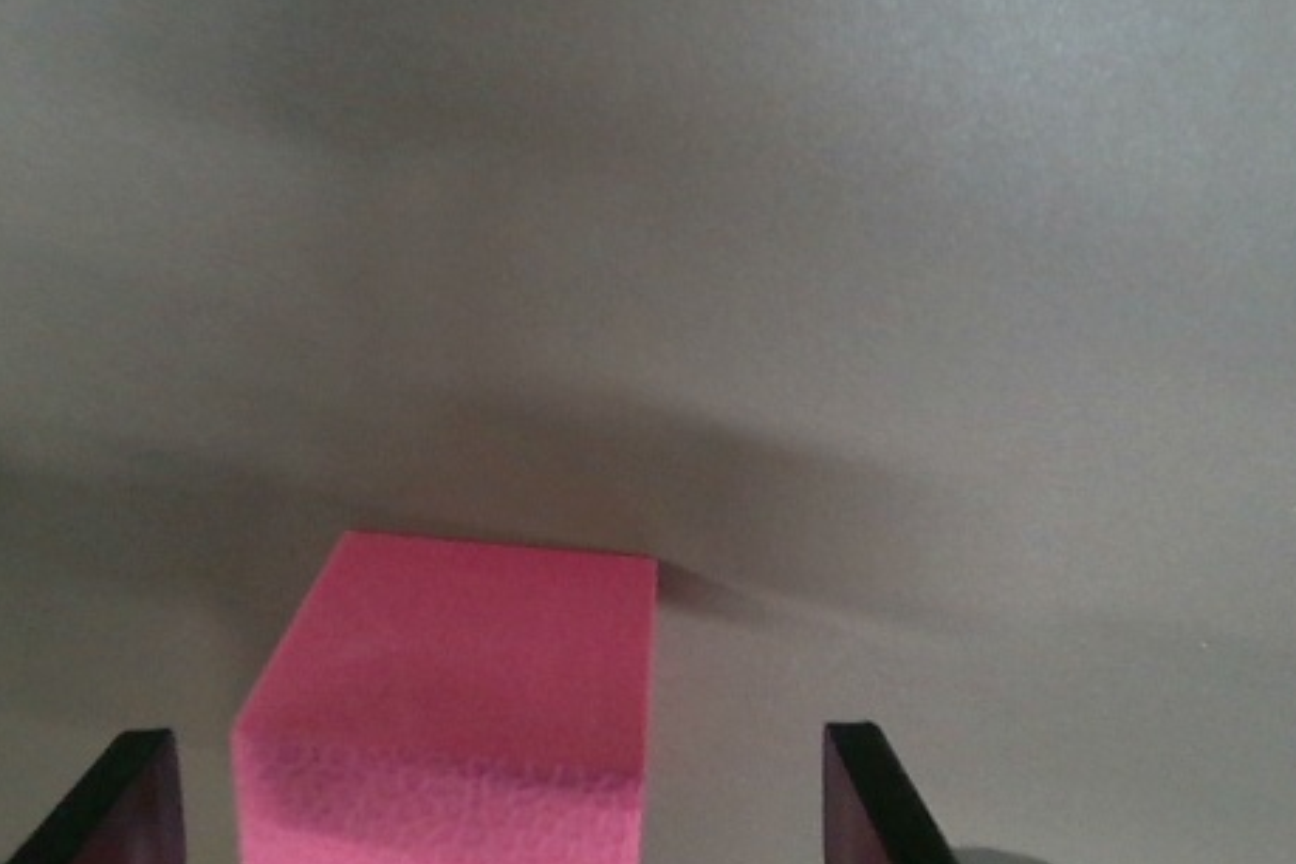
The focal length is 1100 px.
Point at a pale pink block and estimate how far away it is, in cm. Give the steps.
Position in the image: (441, 727)
Edges: (236, 770), (642, 792)
Size in the image = √((642 - 236)² + (792 - 770)²) = 407 px
True size ≈ 5.9 cm
Distance from the camera = focal length × true size / size in the image = 1100 × 5.9 / 407 = 15.9 cm
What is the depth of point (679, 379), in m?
0.194
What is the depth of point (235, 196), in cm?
19.1
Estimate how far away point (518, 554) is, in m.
0.205
